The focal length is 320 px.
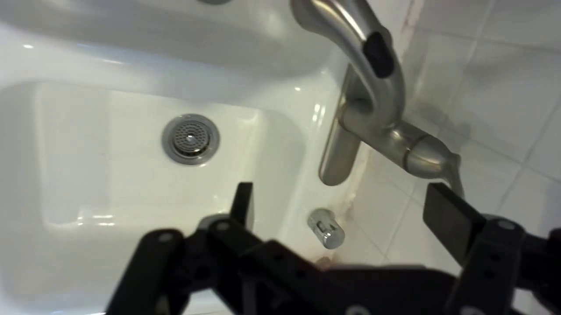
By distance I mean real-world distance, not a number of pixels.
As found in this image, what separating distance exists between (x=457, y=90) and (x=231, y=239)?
0.405 m

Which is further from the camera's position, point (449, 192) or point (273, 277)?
point (449, 192)

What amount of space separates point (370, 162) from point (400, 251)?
0.155 meters

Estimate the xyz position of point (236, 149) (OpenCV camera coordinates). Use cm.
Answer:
(-10.0, -1.9, 70.1)

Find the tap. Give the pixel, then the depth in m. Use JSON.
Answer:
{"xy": [392, 103], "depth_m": 0.306}

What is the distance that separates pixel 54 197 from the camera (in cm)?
61.9

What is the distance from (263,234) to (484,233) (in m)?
0.561

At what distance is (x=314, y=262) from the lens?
2.078ft

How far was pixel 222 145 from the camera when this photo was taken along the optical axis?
68.9 cm

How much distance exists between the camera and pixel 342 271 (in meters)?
0.094

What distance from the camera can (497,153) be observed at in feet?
1.182

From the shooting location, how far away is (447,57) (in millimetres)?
429

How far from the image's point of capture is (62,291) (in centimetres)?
55.4

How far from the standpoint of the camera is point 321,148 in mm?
527

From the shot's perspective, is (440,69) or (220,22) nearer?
(440,69)

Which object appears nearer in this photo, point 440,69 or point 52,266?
point 440,69

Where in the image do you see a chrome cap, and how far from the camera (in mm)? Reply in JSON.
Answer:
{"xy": [327, 229], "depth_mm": 534}

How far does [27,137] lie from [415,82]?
640mm

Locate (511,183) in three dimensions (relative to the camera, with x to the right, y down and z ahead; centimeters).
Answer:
(24.6, 2.7, 34.5)
